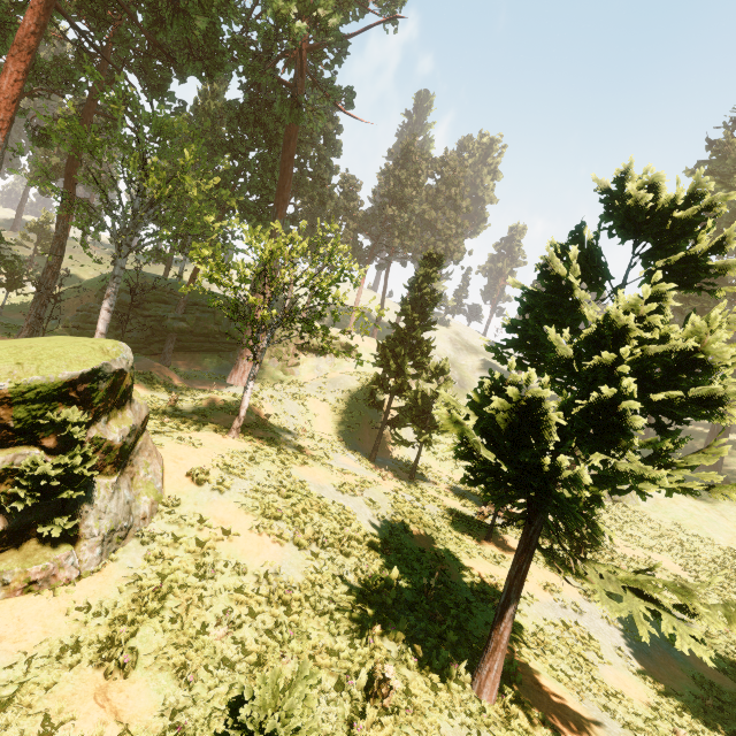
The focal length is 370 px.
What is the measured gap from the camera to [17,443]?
7.39 meters

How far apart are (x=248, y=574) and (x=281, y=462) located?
599cm

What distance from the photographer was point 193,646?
764 centimetres

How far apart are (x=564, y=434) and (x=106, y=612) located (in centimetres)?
1013

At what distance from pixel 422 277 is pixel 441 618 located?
21.4 metres

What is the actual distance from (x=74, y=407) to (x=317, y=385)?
2518 centimetres

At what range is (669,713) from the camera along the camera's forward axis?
473 inches

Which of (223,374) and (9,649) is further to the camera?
(223,374)

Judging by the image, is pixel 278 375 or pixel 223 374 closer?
pixel 223 374

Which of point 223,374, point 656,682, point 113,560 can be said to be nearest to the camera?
point 113,560

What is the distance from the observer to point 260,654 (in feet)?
25.5

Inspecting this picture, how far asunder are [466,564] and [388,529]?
12.4 ft

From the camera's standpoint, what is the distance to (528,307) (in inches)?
415

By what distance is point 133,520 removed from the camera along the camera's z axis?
9688 mm

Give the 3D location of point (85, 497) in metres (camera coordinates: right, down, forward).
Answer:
(-6.59, 3.02, 8.59)

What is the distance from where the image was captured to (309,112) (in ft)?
82.8

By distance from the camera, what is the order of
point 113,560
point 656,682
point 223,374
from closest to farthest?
point 113,560 → point 656,682 → point 223,374

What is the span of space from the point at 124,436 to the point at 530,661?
13.7 meters

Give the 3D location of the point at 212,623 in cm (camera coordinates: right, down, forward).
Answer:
(-351, 577, 830)

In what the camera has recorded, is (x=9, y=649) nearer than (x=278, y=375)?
Yes

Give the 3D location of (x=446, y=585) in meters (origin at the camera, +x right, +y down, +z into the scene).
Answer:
(2.89, 8.01, 13.52)

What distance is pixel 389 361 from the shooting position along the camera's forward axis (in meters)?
26.7

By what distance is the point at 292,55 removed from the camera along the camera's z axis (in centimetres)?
2255
